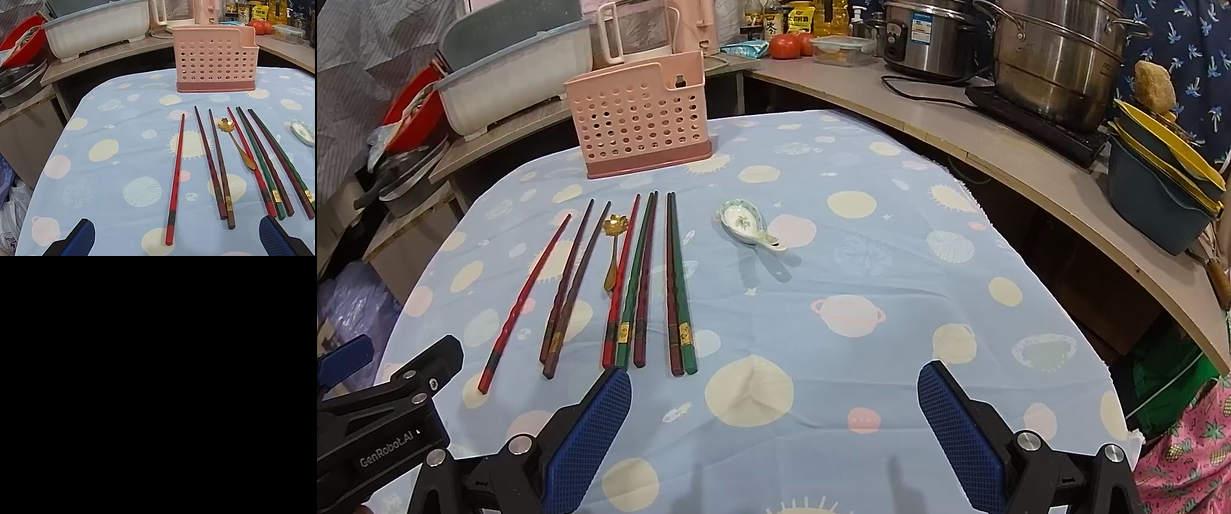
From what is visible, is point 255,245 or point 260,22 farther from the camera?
point 260,22

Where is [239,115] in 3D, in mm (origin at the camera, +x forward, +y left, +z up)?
(344, -147, 25)

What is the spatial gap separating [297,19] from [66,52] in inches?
44.73

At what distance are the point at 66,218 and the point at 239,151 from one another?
0.253 metres

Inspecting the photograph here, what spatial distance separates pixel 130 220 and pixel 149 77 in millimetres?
424

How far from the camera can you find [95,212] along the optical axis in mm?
223

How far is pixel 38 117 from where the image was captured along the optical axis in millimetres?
663

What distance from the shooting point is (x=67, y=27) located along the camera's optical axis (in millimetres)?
587

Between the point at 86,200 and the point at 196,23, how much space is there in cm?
88.8

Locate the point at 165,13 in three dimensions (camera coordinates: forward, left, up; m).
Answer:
(0.748, -0.020, 0.483)

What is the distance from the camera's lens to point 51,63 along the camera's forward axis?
2.466ft

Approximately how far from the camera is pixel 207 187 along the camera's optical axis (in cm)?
23.0

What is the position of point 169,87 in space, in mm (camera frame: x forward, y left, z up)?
(471, -27, 95)

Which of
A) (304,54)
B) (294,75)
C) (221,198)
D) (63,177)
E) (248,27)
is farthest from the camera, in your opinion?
(304,54)

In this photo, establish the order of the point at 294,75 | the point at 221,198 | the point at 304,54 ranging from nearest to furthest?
the point at 221,198, the point at 294,75, the point at 304,54

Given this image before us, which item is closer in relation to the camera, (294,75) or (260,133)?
(260,133)

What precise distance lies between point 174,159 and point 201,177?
4.9 cm

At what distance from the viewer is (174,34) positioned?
379 millimetres

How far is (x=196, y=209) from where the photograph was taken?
207 millimetres

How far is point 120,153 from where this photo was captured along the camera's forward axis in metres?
0.303

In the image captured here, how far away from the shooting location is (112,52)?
641 mm

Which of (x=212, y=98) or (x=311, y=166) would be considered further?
(x=212, y=98)

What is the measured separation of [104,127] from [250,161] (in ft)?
0.850
